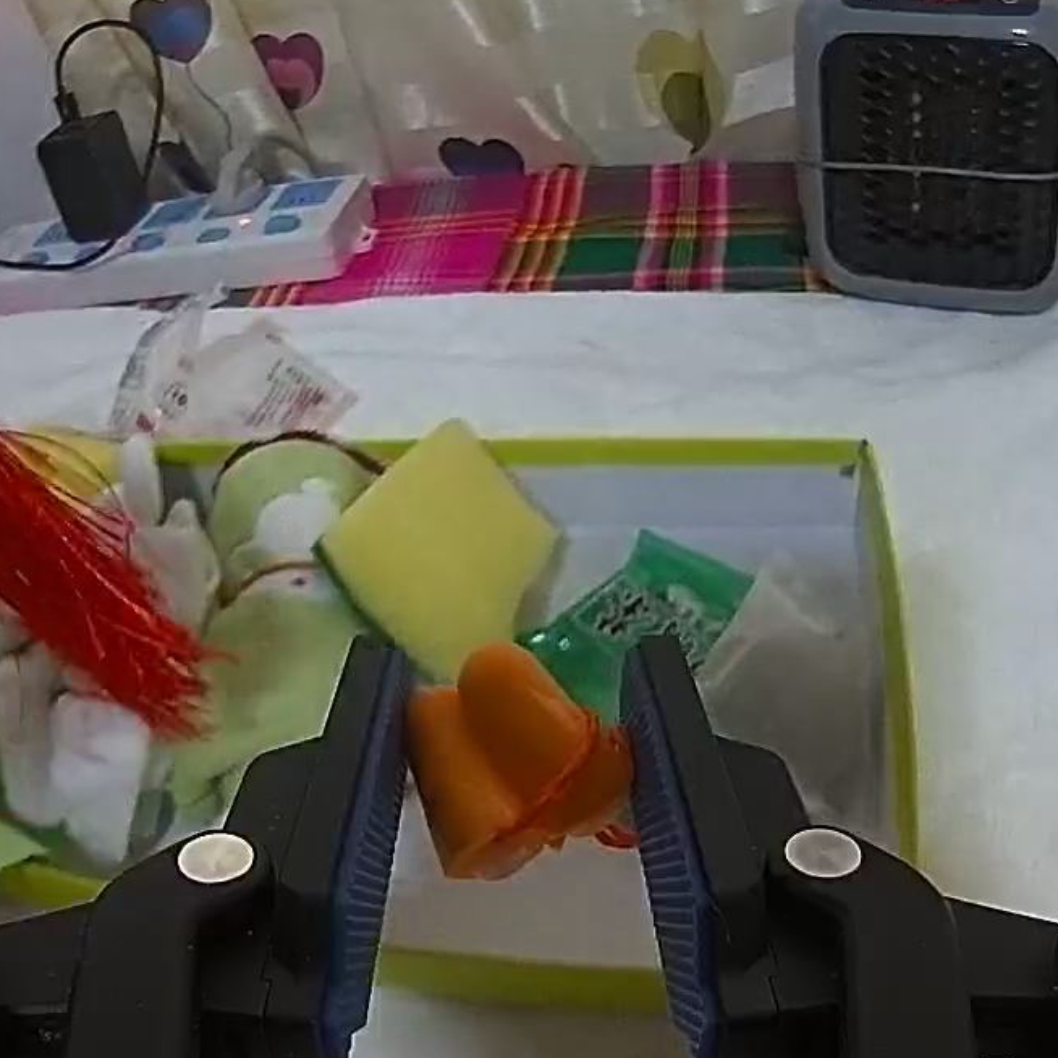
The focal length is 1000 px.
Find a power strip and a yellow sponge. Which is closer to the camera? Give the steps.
Power strip: pixel (172, 246), depth ≈ 50.2 cm
Yellow sponge: pixel (440, 537), depth ≈ 24.0 cm
Depths: 24.0 < 50.2
Closer to the camera: yellow sponge
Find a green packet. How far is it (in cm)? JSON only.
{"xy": [643, 609], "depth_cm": 24.4}
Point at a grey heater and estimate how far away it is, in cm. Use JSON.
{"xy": [939, 165], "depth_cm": 33.9}
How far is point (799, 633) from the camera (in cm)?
21.7
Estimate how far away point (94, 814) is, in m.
0.21
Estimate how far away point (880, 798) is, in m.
0.20
